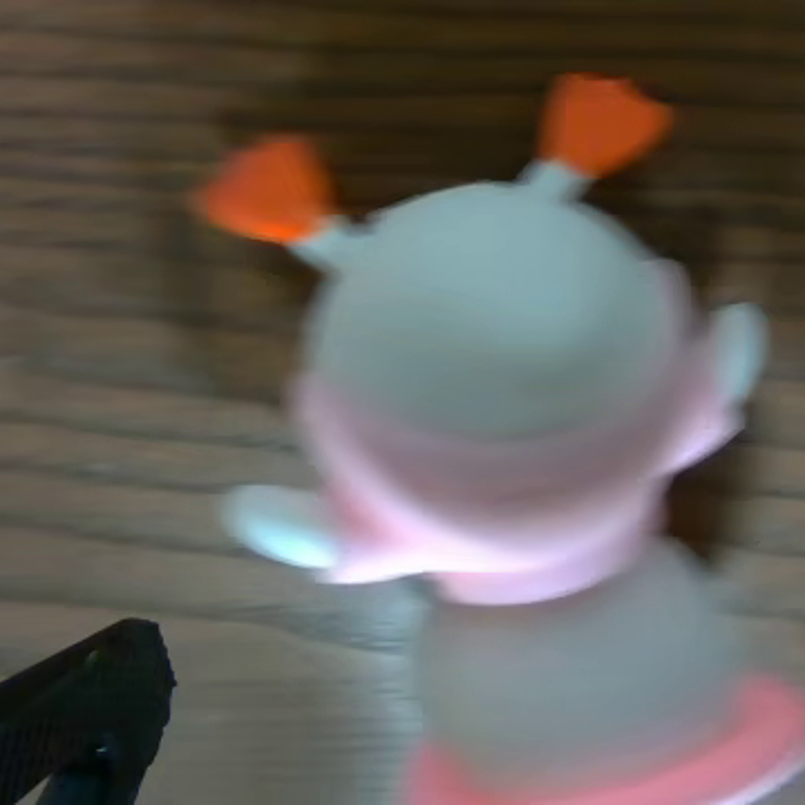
In the wrist camera frame, the gripper points at the pink toy by going up.
Depth-wise, along the approach, the pink toy lies in front of the fingers by 14 millimetres.
Seen from the wrist camera, the pink toy is offset from the fingertips by 3 millimetres right.
